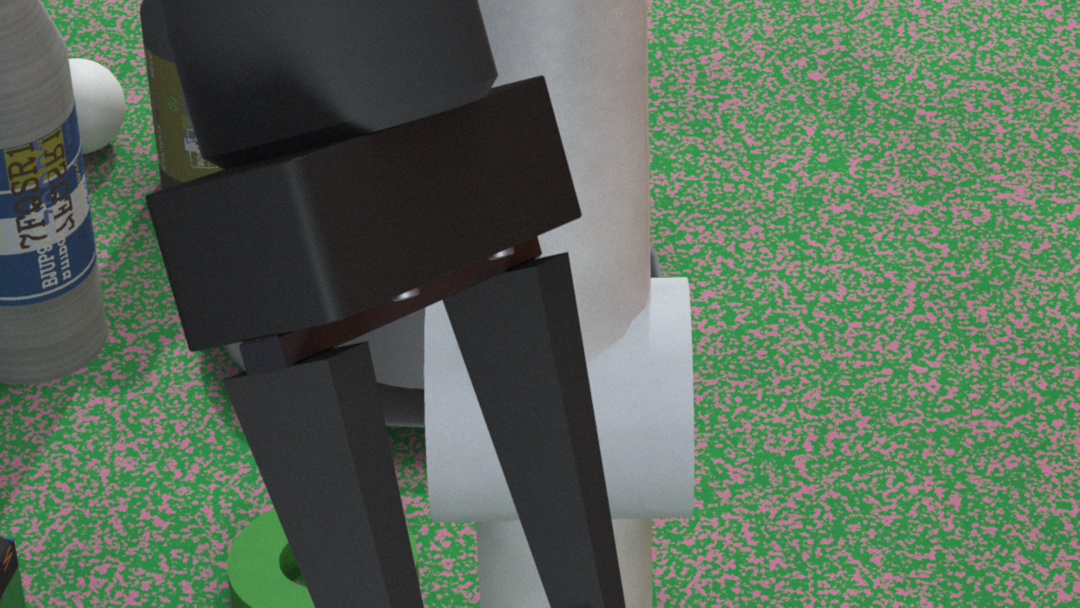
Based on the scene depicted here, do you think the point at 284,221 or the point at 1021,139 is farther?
the point at 1021,139

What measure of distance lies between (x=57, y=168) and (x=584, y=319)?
0.345 metres

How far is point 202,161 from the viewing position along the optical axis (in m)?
1.301

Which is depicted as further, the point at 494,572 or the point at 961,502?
the point at 961,502

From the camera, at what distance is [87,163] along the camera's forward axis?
1.352 m

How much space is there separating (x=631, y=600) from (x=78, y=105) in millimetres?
468

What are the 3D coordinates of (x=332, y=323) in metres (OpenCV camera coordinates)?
(-0.036, 0.003, 0.521)

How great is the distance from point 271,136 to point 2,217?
675 mm

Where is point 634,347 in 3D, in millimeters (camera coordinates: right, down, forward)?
(29, 13, 908)

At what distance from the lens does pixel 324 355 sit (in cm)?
51.2

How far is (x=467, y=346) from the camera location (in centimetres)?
57.9

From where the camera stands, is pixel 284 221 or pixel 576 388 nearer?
pixel 284 221

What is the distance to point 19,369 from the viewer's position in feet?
4.005

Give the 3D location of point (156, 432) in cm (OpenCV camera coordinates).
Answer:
(-15.3, 5.1, 119.8)

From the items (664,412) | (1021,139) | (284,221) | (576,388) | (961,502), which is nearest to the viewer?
(284,221)

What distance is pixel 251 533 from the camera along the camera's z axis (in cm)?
112.0

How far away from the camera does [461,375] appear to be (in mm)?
905

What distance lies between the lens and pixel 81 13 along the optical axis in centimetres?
145.5

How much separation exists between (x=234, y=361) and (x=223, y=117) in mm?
686

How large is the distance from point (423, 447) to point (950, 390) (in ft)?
0.697

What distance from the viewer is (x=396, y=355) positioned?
1.227 meters

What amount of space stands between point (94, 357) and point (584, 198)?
40.6 cm

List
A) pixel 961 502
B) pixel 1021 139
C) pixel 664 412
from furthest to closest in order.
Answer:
pixel 1021 139 → pixel 961 502 → pixel 664 412
